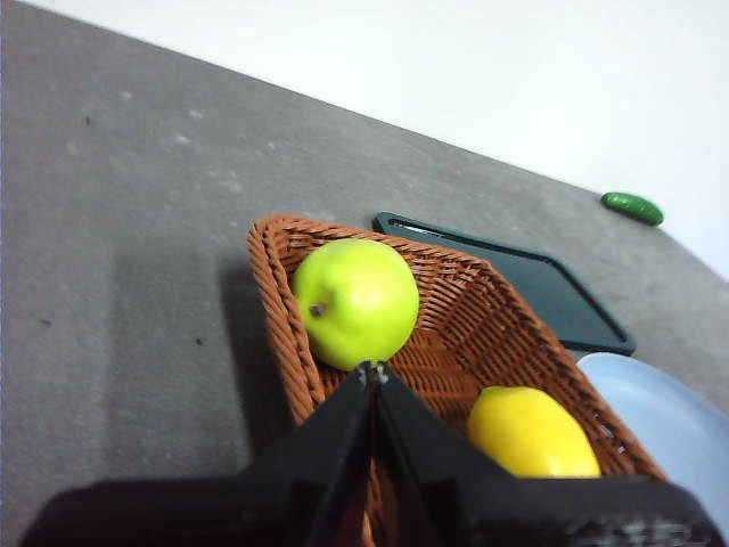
How much left-right adjustment before the fingers are lined up with the lemon in millimeters? Answer: right: 71mm
Identify whether the light blue plate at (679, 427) is left or right of the gripper in the image. Answer: right
Looking at this frame, should the TCP go left to align with the basket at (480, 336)? Yes or no? Answer: no
